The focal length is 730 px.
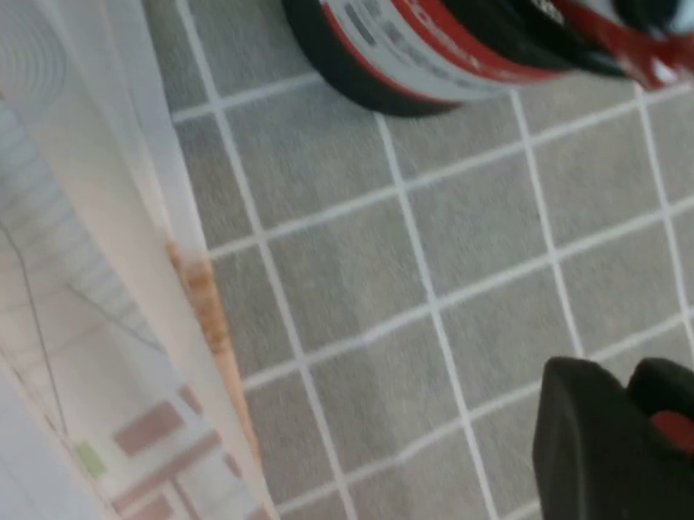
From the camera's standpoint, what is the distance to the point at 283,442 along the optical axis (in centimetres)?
21.6

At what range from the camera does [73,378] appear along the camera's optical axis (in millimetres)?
159

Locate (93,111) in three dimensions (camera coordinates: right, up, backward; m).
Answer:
(-0.061, 0.036, -0.175)

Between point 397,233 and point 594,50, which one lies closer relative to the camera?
point 594,50

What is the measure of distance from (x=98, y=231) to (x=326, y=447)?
3.84 inches

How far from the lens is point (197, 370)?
0.18 metres

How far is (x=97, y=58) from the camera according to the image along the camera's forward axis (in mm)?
179

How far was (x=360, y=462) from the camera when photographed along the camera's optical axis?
0.737 ft

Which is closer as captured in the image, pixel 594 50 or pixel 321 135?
pixel 594 50

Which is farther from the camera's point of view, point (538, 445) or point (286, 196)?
point (286, 196)

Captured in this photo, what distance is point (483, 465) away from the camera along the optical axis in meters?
0.24

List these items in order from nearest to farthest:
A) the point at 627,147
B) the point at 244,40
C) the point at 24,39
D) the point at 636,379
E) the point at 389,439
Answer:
the point at 636,379 < the point at 24,39 < the point at 244,40 < the point at 389,439 < the point at 627,147

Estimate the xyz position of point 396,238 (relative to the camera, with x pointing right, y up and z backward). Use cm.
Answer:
(1.5, 0.7, -22.4)

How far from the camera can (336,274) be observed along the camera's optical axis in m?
0.22

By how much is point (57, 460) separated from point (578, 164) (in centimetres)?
18.0

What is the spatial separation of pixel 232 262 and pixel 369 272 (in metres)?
0.04

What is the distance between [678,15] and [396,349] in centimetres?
14.4

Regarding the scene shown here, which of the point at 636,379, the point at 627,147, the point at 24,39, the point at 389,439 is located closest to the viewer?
the point at 636,379

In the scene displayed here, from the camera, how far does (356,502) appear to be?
225 millimetres

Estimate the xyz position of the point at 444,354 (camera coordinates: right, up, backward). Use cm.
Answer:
(3.1, -3.0, -23.2)

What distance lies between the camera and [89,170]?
0.17 m

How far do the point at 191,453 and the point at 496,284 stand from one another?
0.373 feet
